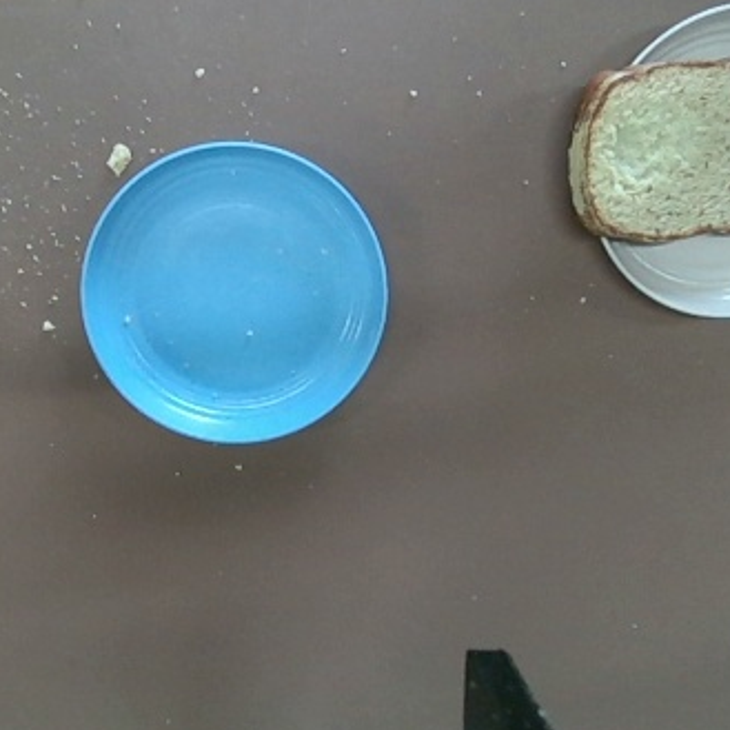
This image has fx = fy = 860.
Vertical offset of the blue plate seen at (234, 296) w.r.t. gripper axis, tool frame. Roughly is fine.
Up by 6 cm.
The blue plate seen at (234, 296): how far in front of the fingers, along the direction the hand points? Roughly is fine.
~42 cm.
